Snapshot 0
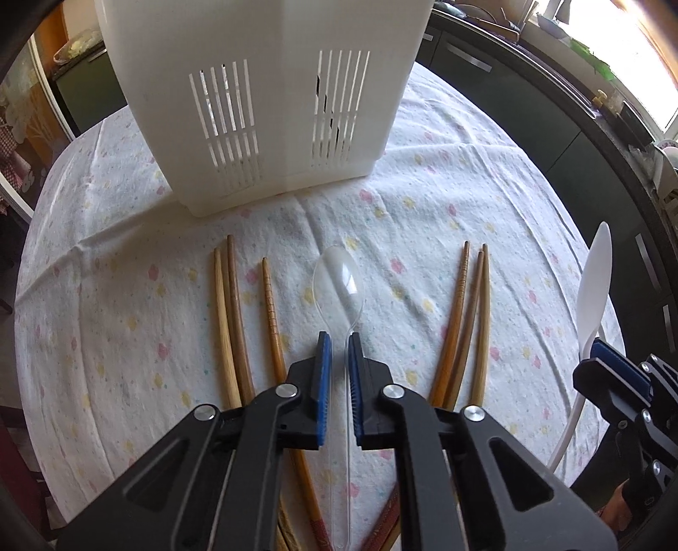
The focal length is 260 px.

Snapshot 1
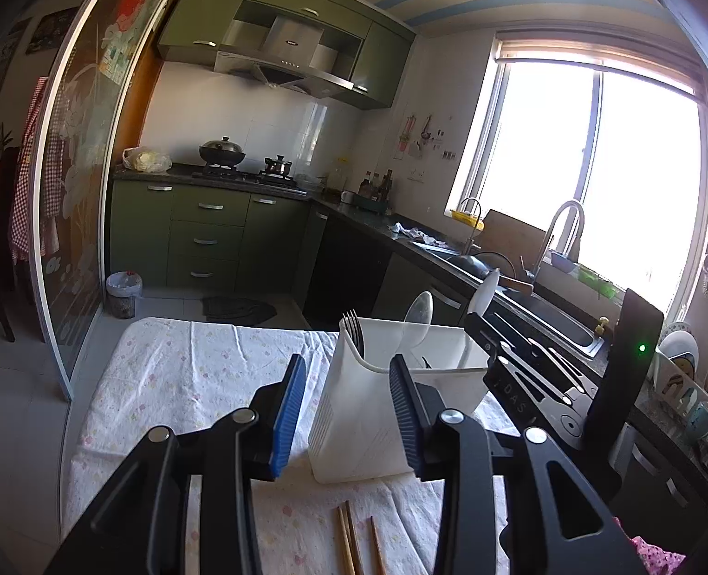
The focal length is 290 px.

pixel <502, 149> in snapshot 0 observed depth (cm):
21.8
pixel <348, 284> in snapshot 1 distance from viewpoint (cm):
137.8
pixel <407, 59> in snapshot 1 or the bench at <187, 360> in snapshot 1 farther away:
pixel <407, 59> in snapshot 1
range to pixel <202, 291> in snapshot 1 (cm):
168.5
